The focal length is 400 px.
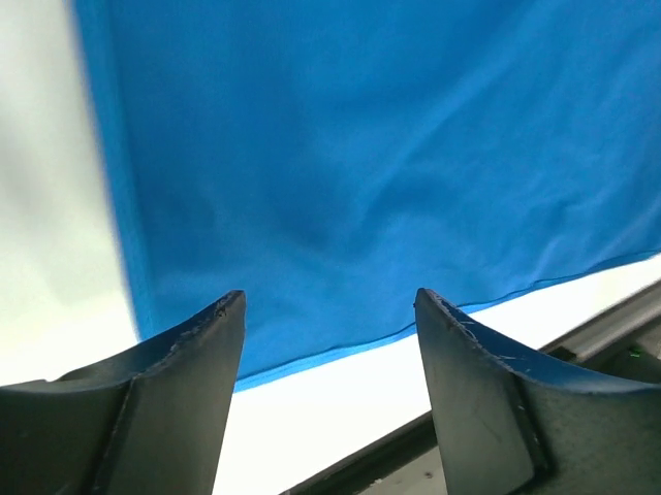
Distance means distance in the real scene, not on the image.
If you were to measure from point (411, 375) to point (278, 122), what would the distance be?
186 mm

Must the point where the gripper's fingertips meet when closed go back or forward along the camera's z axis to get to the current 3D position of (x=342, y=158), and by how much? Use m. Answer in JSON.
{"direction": "forward", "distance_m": 0.030}

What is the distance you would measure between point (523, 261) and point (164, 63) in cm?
24.9

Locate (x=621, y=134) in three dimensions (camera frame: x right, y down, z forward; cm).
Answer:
(20.6, -7.8, 28.2)

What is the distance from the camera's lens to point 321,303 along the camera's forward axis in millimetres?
203

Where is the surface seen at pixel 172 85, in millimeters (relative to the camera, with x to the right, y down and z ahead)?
(-53, -54, 137)

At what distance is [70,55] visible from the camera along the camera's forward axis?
121 millimetres

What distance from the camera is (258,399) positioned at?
8.09 inches

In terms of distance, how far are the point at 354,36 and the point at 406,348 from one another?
17.7cm

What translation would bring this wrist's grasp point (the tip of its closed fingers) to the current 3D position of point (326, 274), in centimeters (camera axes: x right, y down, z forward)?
(0.0, -0.3, 4.9)

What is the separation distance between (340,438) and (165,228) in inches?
6.91

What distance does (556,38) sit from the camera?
217 mm

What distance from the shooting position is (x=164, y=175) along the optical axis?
0.146 m

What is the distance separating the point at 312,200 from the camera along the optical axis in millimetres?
179

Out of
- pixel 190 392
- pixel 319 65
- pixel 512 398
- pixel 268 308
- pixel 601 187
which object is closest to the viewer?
pixel 512 398

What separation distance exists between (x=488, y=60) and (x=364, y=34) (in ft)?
0.245

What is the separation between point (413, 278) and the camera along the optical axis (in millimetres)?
230

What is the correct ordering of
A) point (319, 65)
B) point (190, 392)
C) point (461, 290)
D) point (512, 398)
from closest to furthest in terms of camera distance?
point (512, 398), point (190, 392), point (319, 65), point (461, 290)

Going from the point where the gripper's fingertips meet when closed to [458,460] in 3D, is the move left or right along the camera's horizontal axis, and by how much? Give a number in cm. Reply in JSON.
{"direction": "right", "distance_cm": 3.4}

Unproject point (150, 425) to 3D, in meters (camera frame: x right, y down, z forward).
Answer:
(-0.033, 0.033, 0.073)

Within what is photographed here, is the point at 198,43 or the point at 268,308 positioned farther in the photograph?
the point at 268,308

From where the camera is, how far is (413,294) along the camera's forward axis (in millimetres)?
235

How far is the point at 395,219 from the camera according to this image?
0.679 ft

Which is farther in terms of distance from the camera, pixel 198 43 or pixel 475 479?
pixel 198 43

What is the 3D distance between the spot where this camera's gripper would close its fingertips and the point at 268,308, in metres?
0.049

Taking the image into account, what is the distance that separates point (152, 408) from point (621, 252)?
1.306 feet

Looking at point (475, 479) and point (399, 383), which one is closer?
point (475, 479)
